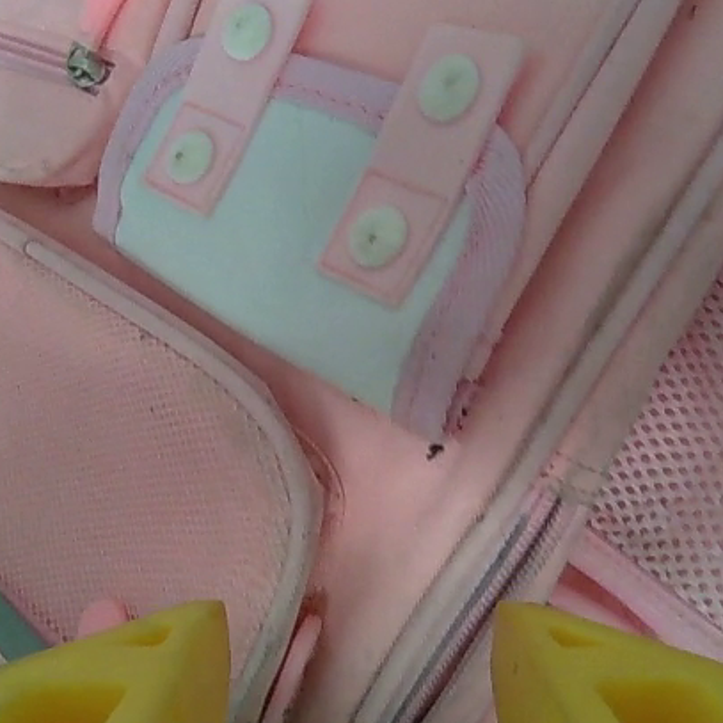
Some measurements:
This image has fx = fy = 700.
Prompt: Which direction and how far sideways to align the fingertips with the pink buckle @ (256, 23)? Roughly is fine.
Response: left 1 in

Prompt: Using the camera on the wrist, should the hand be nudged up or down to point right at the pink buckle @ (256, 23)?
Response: up

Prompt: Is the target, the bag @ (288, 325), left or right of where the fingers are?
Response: left

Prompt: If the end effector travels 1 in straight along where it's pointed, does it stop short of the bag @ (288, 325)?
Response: yes

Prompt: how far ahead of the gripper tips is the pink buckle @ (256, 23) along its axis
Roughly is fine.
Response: around 5 in

